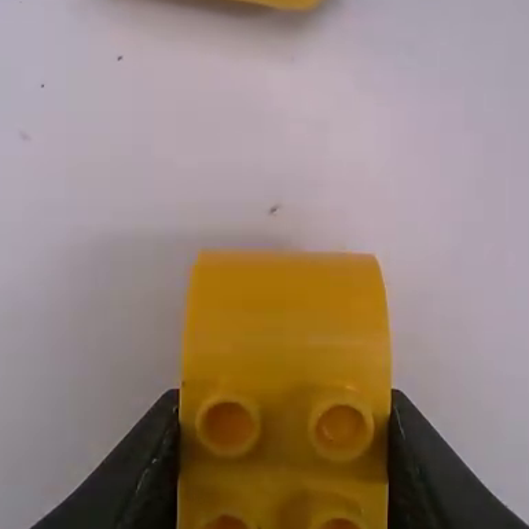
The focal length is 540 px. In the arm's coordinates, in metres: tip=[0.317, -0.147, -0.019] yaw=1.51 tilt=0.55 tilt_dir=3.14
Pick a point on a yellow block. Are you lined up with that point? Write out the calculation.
Yellow block: at (285, 334)
Where the gripper would land: (278, 421)
Offset right in the picture ≈ 0.002 m
Offset up in the picture ≈ 0.016 m
Picture right, in the arm's axes = (cos(yaw), sin(yaw)) = (cos(1.51), sin(1.51)) = (0.061, 0.998)
Picture up, in the arm's axes = (-sin(yaw), cos(yaw)) = (-0.998, 0.061)
Move = offset right · picture right + offset up · picture up = 0.002 · (0.061, 0.998) + 0.016 · (-0.998, 0.061) = (-0.016, 0.003) m
Goal = tip + move = (0.317, -0.147) + (-0.016, 0.003) = (0.301, -0.144) m
Length of the move = √((-0.016)² + 0.003²) = 0.016 m
Lined up (within 0.02 m)? 0.016 < 0.02, so yes
